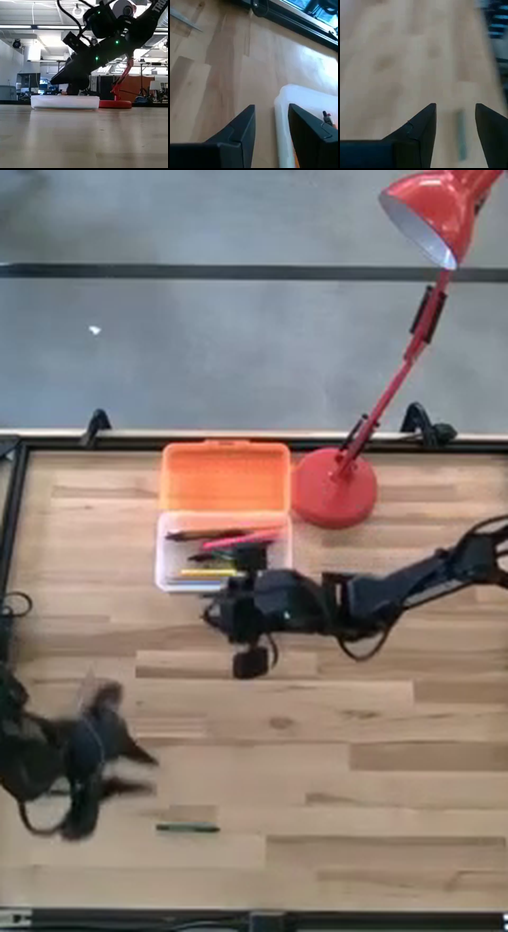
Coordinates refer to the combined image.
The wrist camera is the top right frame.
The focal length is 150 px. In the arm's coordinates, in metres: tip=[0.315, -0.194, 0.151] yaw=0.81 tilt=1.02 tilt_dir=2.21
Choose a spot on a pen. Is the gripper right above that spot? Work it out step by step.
Pen: at (460, 135)
Where the gripper would land: (424, 156)
Error right in the image ≈ 0.058 m
Error up in the image ≈ 0.037 m
Image right, in the arm's axes = (cos(yaw), sin(yaw)) = (cos(0.81), sin(0.81)) = (0.689, 0.724)
Image up, in the arm's axes = (-sin(yaw), cos(yaw)) = (-0.724, 0.689)
Move = error right × image right + error up × image up = 0.058 × (0.689, 0.724) + 0.037 × (-0.724, 0.689) = (0.013, 0.067) m
Goal = tip + move = (0.315, -0.194) + (0.013, 0.067) = (0.328, -0.127) m
Length of the move = √(0.013² + 0.067²) = 0.068 m
Lined up (within 0.02 m)? 0.068 ≥ 0.02, so no
